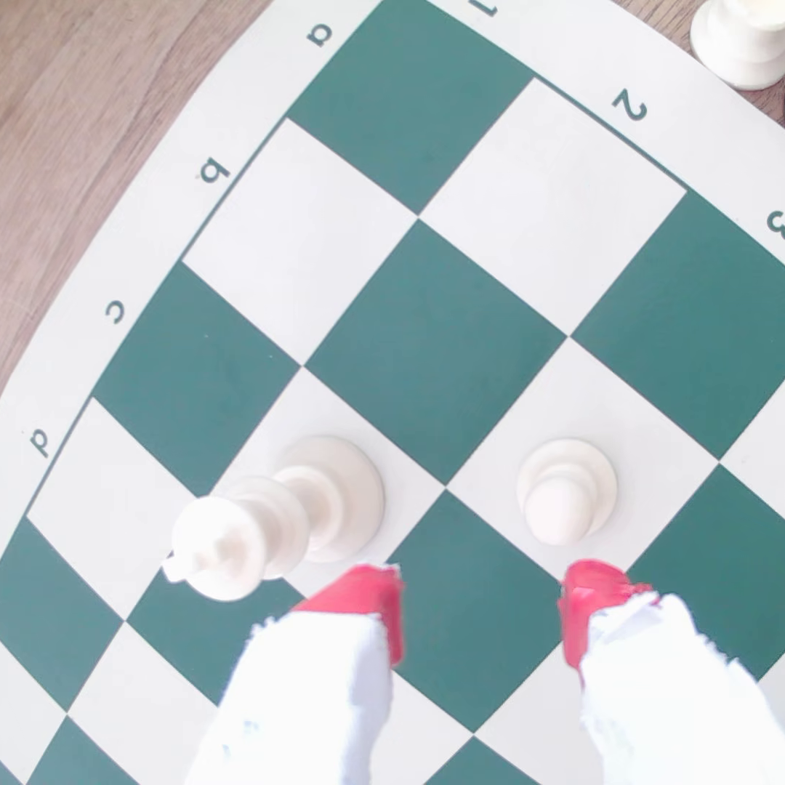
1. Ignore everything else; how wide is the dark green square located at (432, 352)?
3.7 centimeters
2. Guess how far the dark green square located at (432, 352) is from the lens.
17.3 centimeters
